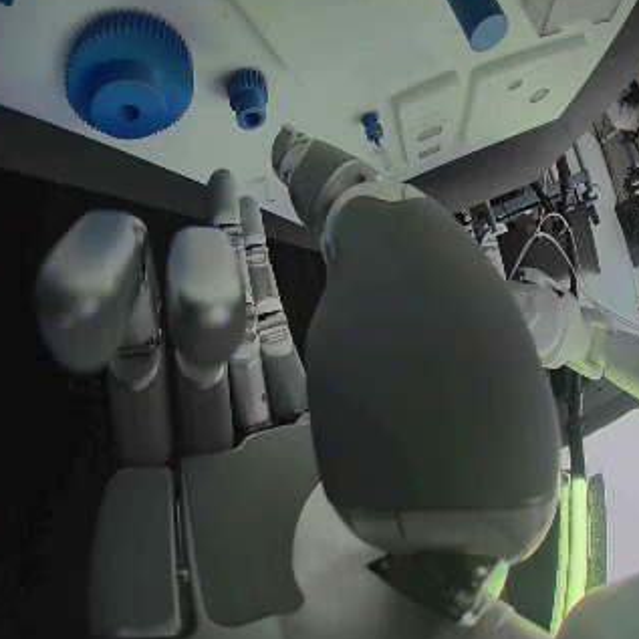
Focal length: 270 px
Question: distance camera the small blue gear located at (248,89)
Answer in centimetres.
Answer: 11.7 cm

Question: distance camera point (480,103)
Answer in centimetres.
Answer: 17.6 cm

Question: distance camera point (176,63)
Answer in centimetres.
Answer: 8.6 cm

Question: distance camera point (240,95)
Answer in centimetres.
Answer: 11.7 cm

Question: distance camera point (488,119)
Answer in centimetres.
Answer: 20.5 cm

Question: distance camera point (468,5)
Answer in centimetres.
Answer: 5.9 cm

